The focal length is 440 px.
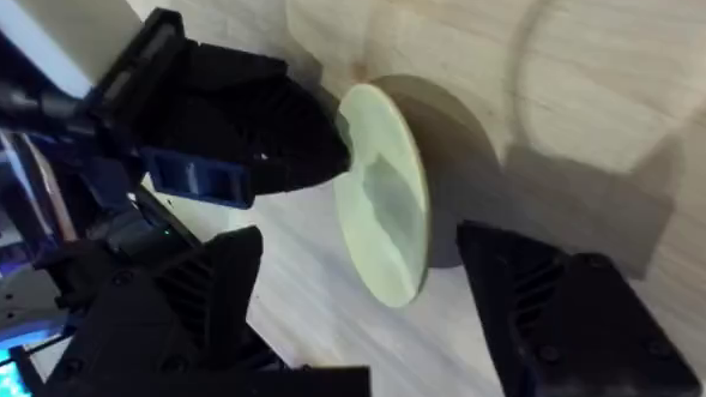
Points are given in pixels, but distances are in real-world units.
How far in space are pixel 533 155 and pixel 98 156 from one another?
0.20 metres

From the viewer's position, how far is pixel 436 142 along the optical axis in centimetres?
21.8

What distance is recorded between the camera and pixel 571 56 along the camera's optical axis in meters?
0.16

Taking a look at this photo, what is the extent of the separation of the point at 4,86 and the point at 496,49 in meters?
0.23

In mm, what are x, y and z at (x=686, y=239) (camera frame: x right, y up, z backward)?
(121, -15, -158)

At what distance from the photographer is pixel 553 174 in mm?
183

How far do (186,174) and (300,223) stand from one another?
13.3cm

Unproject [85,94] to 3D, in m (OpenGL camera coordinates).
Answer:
(-0.125, 0.049, -0.205)

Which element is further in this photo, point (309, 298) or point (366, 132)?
point (309, 298)

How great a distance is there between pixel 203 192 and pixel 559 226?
172mm

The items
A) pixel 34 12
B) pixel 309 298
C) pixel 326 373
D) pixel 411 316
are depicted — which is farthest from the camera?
pixel 309 298

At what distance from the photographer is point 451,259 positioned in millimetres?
244

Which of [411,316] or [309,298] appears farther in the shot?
[309,298]

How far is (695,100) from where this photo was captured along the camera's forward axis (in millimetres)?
139

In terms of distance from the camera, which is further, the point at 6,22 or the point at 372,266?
the point at 372,266

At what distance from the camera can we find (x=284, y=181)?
0.23 m

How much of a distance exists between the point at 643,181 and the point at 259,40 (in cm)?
22.7

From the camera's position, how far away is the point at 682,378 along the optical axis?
0.10 meters

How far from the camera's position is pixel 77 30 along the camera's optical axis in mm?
196

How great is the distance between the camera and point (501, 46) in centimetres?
17.6

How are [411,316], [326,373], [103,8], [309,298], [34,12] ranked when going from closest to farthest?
[326,373]
[34,12]
[103,8]
[411,316]
[309,298]

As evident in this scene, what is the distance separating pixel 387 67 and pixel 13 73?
175 mm

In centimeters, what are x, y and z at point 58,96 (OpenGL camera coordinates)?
(-14.0, 4.8, -20.9)
